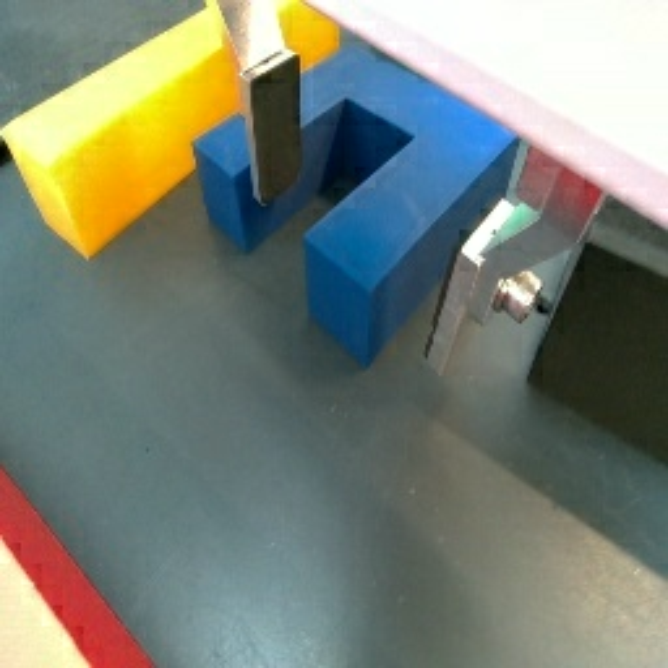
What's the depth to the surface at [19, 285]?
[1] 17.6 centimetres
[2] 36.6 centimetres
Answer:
1
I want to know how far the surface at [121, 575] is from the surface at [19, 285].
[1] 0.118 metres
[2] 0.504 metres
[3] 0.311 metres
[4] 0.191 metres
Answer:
1
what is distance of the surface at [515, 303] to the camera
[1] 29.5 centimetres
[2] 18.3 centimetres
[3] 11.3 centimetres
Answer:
3
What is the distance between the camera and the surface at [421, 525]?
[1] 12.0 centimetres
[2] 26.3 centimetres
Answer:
1
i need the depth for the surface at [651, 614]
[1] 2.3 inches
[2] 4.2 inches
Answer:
2
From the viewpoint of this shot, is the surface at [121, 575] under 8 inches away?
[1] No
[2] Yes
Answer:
2
